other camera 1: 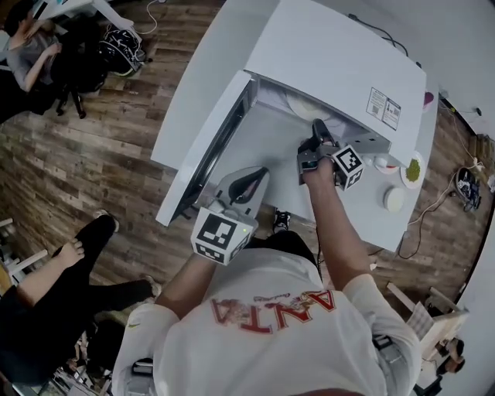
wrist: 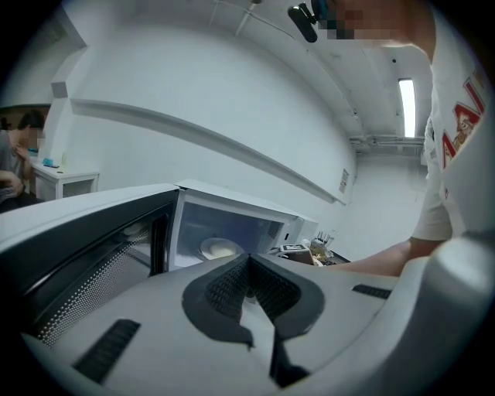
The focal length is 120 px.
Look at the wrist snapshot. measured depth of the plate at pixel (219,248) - 0.34 metres
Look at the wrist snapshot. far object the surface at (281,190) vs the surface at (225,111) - the surface at (281,190)
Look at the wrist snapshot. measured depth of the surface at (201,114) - 0.96 metres
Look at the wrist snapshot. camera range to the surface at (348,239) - 2.51 metres
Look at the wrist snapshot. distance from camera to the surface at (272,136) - 1.32 metres
